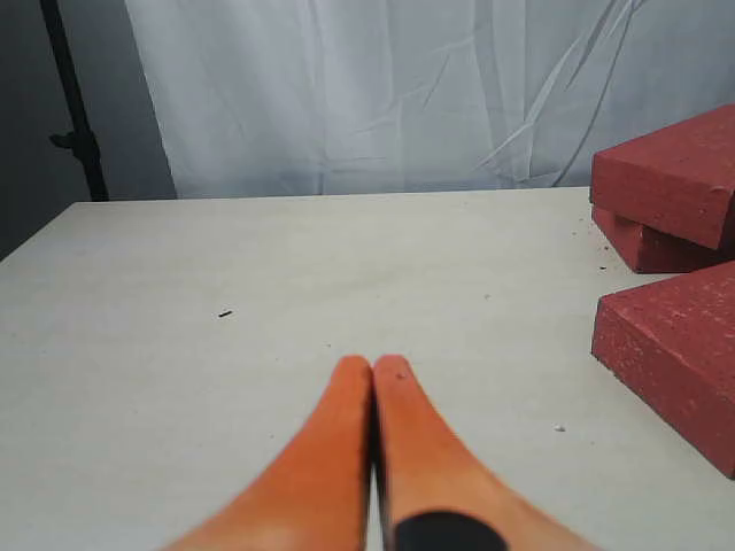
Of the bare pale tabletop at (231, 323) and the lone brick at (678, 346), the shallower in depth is the lone brick.
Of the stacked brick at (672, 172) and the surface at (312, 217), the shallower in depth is the stacked brick at (672, 172).
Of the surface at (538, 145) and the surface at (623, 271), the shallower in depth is the surface at (623, 271).
